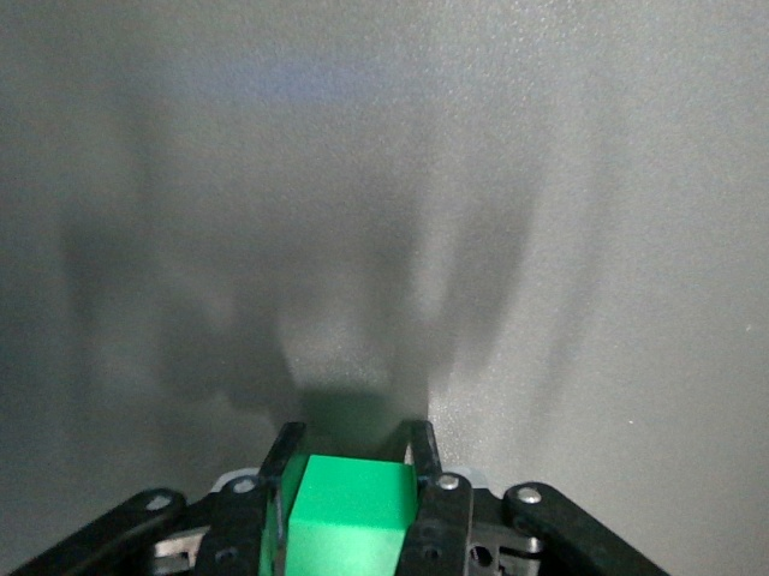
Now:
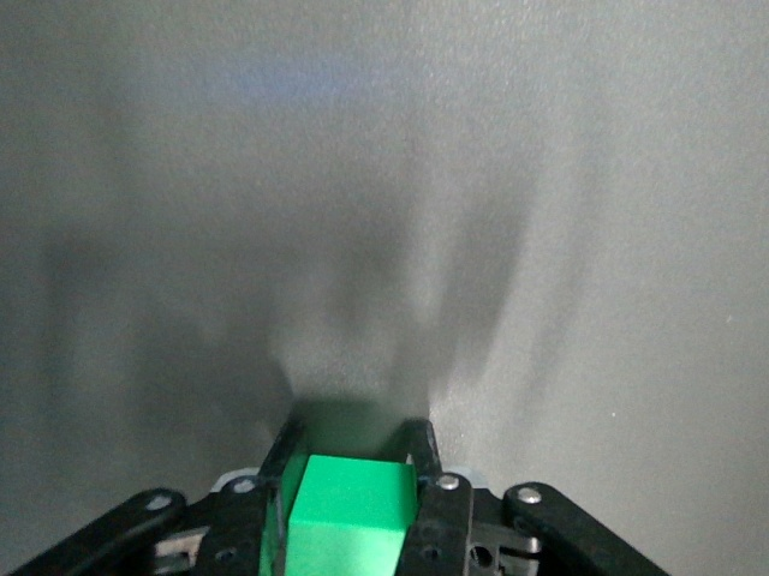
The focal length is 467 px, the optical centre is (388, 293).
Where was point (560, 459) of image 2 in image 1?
[578, 465]
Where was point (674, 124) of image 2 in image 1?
[691, 136]
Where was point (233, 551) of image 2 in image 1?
on the gripper
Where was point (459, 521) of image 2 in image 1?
on the gripper
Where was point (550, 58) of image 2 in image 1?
[567, 73]
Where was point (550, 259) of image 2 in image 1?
[568, 269]
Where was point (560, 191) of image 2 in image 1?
[577, 203]
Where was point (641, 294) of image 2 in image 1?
[658, 303]
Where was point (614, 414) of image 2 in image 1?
[632, 422]
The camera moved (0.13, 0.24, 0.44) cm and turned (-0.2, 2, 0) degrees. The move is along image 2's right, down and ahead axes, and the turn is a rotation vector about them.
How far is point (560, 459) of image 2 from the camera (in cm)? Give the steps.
Same point in image 1: (578, 465)
Lens distortion: small
With the camera's turn undone = (578, 465) rotated by (0.2, -2, 0) degrees = (559, 461)
Disparity in y = 461 - 459 = 2 px, too small to triangulate
Depth by eye ≈ 16.6 cm
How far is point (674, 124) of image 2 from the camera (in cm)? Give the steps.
Same point in image 1: (691, 136)
Lens distortion: small
With the camera's turn undone = (691, 136) rotated by (0.2, -2, 0) degrees = (669, 138)
Disparity in y = 138 - 124 = 14 px
Pixels from centre = 138 - 293 = -155 px
Depth = (focal length · move down - pixels from centre · move ahead) / disparity = (467 · 0.24 - (-155) · 0.44) / 14 = (112.08 - (-68.2)) / 14 = 180.28 / 14 = 12.9 cm
